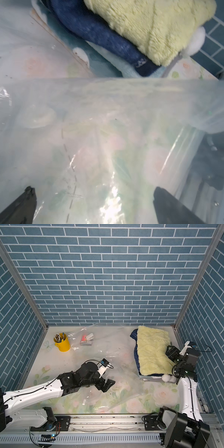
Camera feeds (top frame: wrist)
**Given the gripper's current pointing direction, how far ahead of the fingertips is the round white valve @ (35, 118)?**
15.4 centimeters more.

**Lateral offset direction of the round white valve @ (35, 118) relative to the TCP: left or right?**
Going by the photo, left.

